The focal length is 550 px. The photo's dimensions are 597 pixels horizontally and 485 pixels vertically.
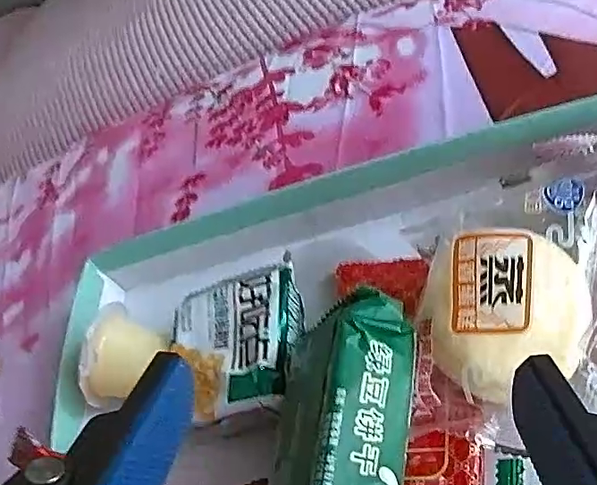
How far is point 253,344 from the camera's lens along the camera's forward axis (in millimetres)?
196

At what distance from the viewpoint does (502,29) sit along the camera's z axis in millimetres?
275

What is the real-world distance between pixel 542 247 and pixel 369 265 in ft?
0.293

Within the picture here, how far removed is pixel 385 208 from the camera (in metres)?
0.236

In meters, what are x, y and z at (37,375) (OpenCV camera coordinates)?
(-0.144, 0.073, 0.272)

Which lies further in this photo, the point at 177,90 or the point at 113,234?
the point at 177,90

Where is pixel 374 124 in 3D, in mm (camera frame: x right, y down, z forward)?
(38, -59, 271)

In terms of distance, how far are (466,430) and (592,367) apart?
43 mm

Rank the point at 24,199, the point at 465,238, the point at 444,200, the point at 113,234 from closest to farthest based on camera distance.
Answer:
1. the point at 465,238
2. the point at 444,200
3. the point at 113,234
4. the point at 24,199

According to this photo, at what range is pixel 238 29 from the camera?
387mm

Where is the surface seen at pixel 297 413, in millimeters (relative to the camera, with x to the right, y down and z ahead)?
(-1, 53, 163)

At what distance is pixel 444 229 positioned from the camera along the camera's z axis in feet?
0.732

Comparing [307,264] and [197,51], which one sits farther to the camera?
[197,51]

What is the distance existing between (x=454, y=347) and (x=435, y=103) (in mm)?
153

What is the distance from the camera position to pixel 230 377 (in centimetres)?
19.2

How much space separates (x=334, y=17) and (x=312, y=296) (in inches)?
8.45

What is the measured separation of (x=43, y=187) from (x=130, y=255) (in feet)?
0.521

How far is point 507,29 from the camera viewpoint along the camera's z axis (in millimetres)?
274

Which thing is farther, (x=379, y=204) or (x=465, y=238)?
(x=379, y=204)

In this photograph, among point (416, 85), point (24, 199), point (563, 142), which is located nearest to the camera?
point (563, 142)

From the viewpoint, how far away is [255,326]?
20.2 cm

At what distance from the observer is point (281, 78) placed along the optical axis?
323mm

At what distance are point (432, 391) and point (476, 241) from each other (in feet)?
0.151
